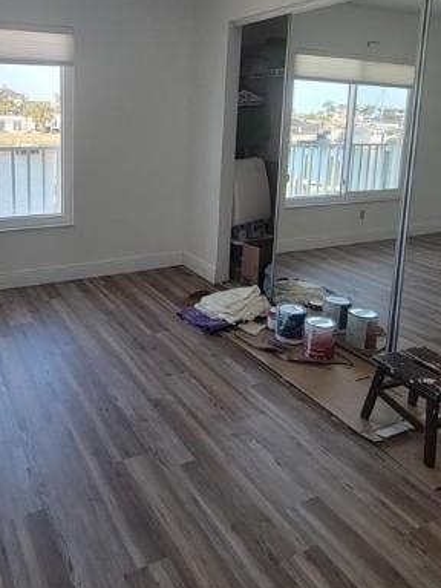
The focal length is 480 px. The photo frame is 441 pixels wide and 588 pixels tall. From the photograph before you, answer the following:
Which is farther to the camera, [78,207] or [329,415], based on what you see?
[78,207]

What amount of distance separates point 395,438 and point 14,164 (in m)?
3.21

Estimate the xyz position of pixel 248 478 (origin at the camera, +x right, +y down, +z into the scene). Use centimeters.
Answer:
(9, 74, 231)

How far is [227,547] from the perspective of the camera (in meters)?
1.98

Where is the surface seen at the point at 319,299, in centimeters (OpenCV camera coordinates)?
(73, -1, 400)

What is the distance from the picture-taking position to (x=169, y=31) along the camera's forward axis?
12.7 ft

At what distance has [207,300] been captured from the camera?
3861 mm

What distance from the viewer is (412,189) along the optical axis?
2890mm

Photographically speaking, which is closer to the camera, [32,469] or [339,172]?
[32,469]

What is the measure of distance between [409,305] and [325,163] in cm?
116

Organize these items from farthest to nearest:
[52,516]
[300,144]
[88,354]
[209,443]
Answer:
1. [300,144]
2. [88,354]
3. [209,443]
4. [52,516]

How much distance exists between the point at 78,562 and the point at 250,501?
0.71 meters

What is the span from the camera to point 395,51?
110 inches

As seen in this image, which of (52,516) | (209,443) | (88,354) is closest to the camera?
(52,516)

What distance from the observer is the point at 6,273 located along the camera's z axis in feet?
12.7

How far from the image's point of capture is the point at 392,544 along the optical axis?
209 cm

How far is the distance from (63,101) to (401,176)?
2.62 meters

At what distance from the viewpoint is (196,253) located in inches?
180

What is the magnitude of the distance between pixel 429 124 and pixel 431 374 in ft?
4.42

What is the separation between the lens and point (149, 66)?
153 inches

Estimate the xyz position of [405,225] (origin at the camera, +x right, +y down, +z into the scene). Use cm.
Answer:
(104, -44, 298)

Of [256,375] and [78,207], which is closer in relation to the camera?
[256,375]

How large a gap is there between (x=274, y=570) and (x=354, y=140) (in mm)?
2536
